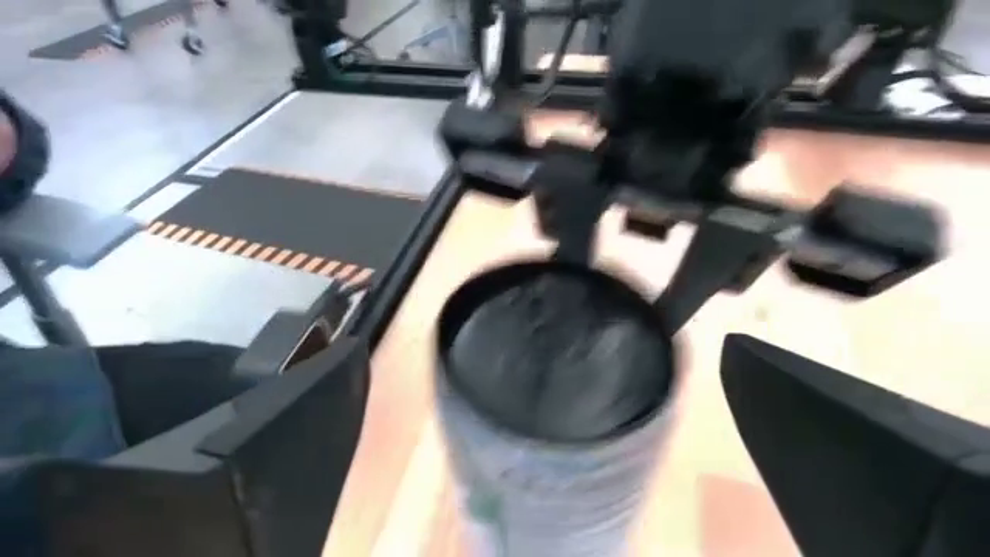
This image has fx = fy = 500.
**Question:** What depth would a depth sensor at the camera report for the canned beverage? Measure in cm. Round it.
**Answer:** approx. 10 centimeters

